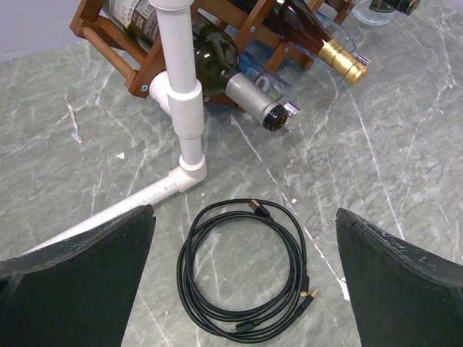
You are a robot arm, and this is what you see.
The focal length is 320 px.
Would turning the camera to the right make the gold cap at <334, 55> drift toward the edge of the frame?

No.

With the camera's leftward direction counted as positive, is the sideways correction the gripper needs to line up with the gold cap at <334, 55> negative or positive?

Negative.

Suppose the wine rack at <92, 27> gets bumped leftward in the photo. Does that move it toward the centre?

No.

